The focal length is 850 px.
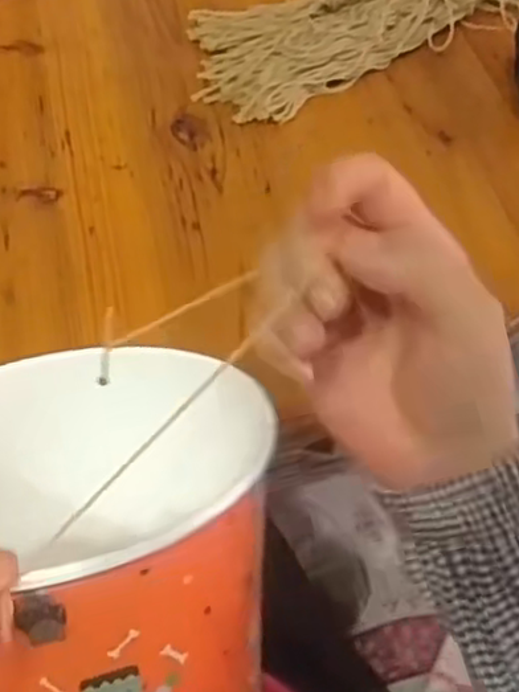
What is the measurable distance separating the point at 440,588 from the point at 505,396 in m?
0.081

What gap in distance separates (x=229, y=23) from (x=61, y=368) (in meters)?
0.339

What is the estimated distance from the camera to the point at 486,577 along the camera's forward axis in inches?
12.43

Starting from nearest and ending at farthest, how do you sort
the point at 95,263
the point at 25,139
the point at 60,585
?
the point at 60,585
the point at 95,263
the point at 25,139

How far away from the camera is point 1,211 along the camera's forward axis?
0.503 meters

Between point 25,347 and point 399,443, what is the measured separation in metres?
0.229

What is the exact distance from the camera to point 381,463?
31.8 cm

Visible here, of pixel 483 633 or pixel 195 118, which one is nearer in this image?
pixel 483 633

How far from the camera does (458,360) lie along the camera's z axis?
0.279 metres

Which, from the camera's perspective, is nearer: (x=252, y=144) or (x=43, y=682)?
(x=43, y=682)

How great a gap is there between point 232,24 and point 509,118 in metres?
0.212

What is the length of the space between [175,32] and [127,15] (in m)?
0.043

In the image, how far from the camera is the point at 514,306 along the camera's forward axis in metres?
0.509

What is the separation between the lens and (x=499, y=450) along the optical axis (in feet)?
0.972

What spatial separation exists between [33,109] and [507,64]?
357 mm

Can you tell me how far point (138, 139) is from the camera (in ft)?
1.800

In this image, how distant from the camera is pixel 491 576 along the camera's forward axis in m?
0.315

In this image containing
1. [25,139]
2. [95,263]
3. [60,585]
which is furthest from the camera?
[25,139]

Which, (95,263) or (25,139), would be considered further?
(25,139)

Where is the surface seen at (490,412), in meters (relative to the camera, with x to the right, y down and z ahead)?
(0.077, 0.021, 0.290)

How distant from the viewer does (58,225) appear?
502 millimetres

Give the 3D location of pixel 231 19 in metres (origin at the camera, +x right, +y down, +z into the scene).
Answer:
(-0.021, -0.244, 0.610)

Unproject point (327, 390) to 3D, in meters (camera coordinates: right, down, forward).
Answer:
(0.026, 0.016, 0.325)
